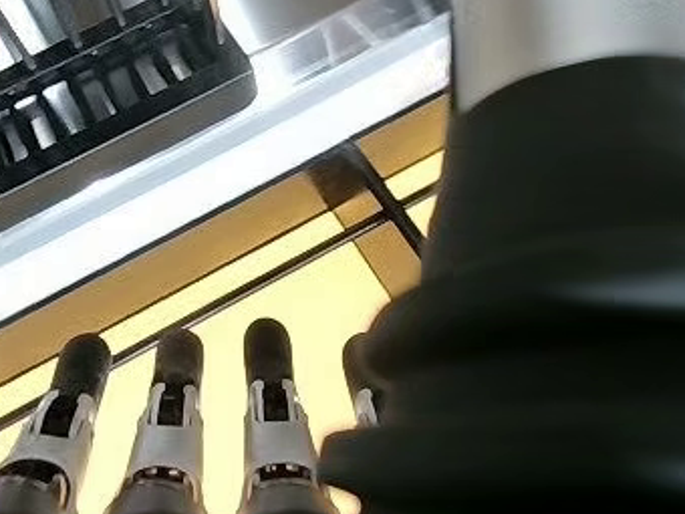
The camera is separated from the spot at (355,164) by 45 cm.
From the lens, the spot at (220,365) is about 44 cm away.
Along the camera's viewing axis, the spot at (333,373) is 44 cm out.
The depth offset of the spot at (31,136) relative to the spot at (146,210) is -6 cm.
